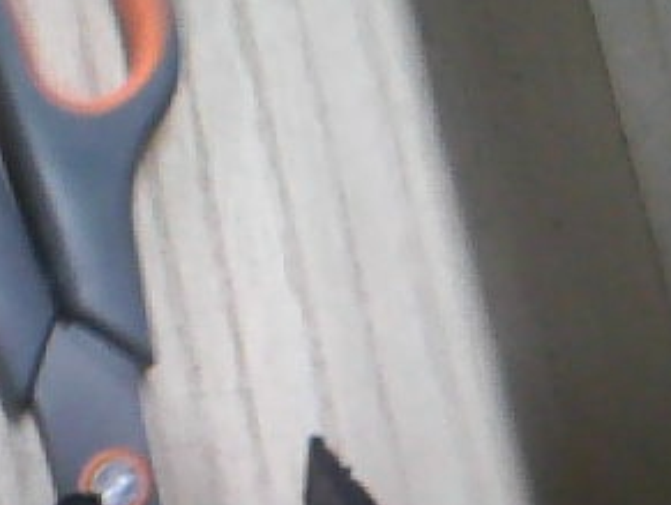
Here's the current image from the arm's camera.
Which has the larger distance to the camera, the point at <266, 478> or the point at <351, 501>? the point at <266, 478>
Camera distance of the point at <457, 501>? 21.6 cm
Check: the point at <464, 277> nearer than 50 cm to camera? yep
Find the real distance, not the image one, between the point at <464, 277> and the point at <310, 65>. 5.0 cm
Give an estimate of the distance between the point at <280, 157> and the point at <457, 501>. 7.2 cm
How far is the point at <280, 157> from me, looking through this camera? 20.9 cm
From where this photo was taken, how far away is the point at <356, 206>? 21.5 cm
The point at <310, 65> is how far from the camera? 21.7 cm
